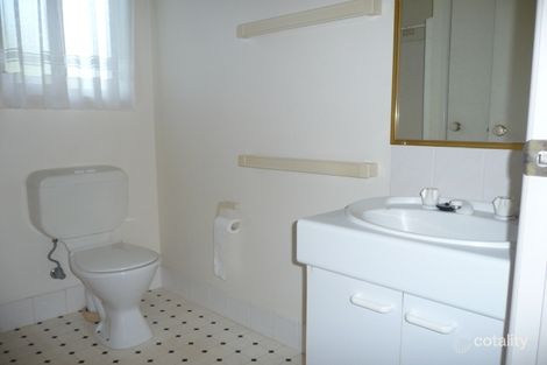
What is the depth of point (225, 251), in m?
2.127
